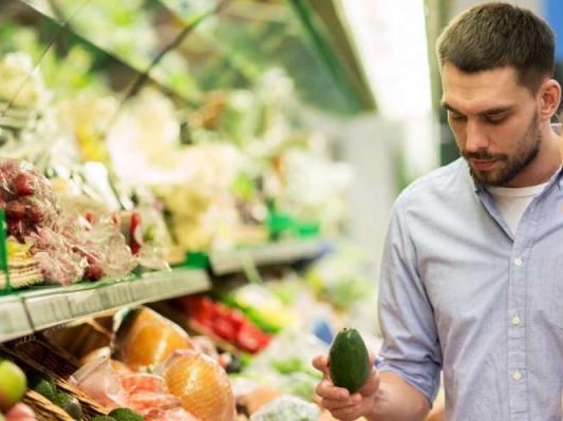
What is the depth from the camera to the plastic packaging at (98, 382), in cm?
243.9
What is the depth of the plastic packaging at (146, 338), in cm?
300.8
